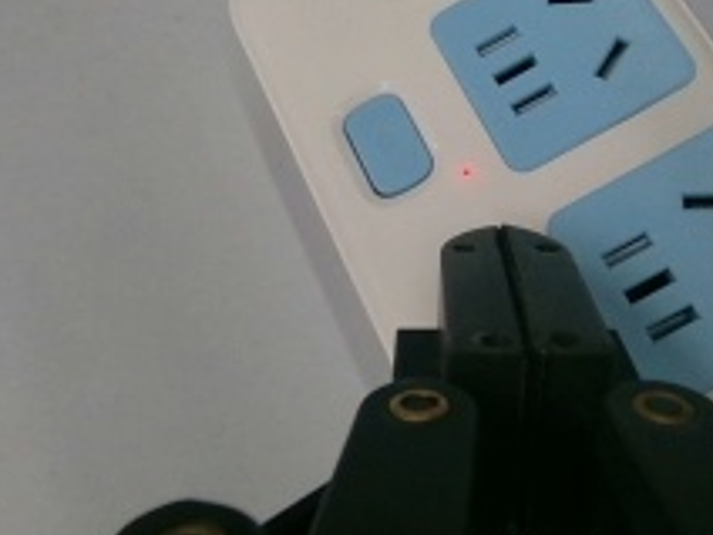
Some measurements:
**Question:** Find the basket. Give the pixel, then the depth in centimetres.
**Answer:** no basket visible

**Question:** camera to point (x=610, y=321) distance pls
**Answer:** 10.7 cm

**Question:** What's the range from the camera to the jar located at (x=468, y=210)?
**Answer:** not in view

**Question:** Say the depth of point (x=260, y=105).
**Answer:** 16.8 cm

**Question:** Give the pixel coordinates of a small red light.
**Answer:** (x=465, y=173)

